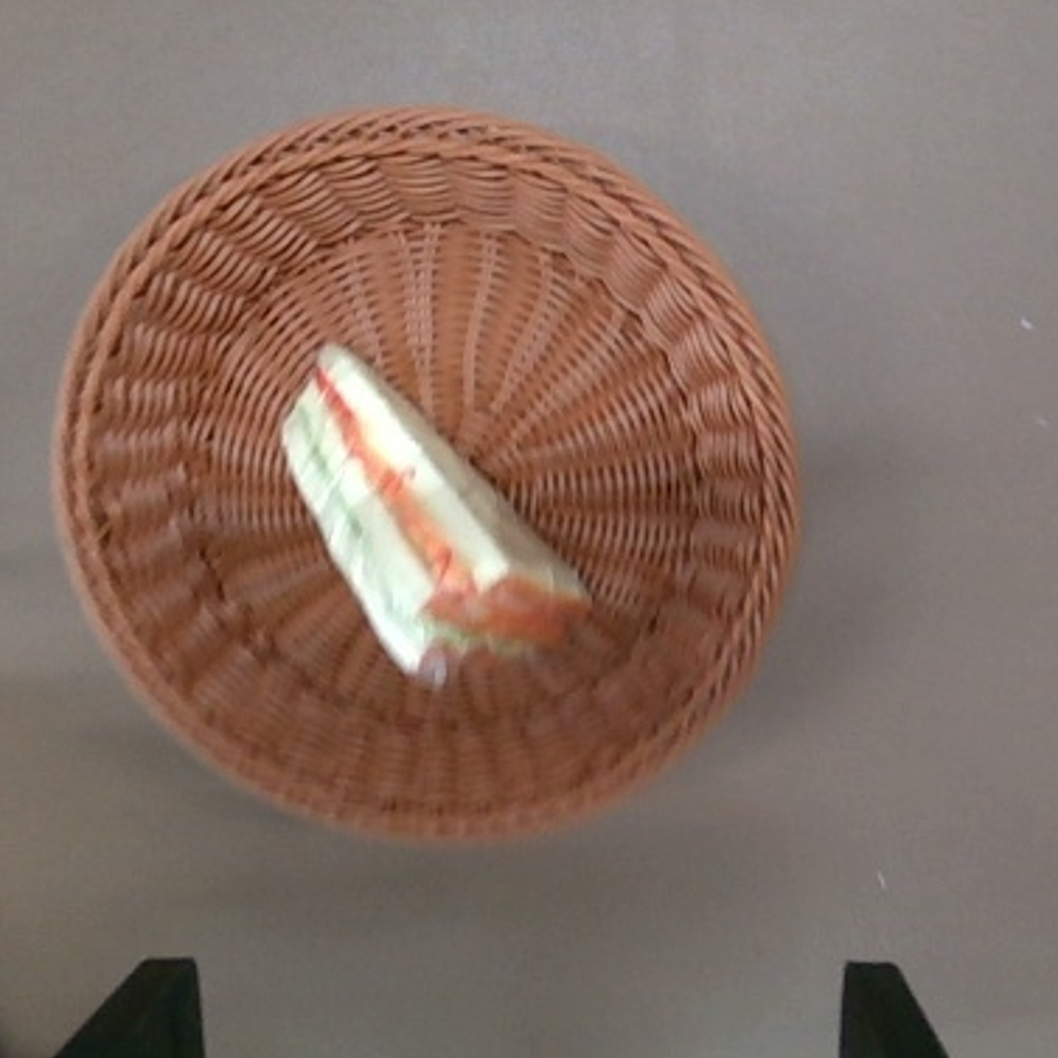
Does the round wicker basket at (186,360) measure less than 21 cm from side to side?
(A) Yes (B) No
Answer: B
